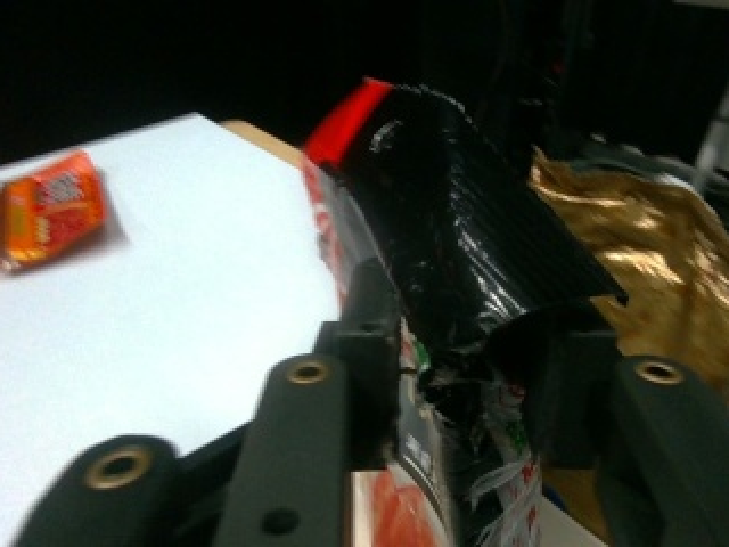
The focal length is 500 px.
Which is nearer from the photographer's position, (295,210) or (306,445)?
(306,445)

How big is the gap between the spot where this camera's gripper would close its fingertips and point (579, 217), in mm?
76

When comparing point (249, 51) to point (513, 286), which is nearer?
point (513, 286)

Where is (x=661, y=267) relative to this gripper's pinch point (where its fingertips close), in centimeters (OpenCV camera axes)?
(7.3, -1.0, 3.3)

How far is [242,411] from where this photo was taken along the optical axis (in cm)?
31.6

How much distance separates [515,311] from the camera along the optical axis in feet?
0.246

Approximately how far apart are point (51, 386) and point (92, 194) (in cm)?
24.9

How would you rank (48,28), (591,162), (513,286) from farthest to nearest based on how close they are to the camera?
(591,162), (48,28), (513,286)

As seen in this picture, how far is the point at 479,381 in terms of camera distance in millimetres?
84

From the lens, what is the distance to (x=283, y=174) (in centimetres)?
56.8

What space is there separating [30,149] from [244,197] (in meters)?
0.892

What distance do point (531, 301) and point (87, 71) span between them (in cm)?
134.8

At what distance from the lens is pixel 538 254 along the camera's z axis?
0.082 metres

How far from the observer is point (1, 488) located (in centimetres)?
28.4

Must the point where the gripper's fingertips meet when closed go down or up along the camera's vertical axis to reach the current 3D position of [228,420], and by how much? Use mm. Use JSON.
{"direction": "down", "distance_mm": 82}

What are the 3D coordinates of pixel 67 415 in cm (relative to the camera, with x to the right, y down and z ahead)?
(-18.4, 8.8, 32.0)

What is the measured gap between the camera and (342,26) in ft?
4.846

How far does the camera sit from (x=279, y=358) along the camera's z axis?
1.145 feet

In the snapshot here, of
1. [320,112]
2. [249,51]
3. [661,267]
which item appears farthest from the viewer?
[320,112]

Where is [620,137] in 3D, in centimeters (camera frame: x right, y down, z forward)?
(108.2, -57.3, 200.1)

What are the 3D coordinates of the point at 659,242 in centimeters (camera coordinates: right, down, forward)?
(9.1, -0.9, 14.4)

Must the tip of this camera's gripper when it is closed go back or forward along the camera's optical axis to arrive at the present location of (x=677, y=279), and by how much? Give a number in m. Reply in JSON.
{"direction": "forward", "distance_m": 0.030}

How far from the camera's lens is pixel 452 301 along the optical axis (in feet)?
0.265

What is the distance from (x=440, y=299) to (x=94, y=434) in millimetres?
300

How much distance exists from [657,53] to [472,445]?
7.041ft

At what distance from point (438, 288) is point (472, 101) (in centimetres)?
156.5
